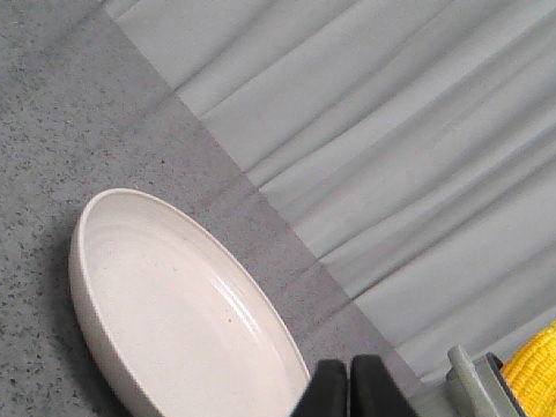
In the approach direction, what's the distance between the fingertips and the white plate located at column 193, row 349?
a. 195mm b. 42mm c. 19mm d. 90mm

a

From the wrist camera, does the white plate located at column 193, row 349 show up left or right of the gripper?
a. right b. left

b

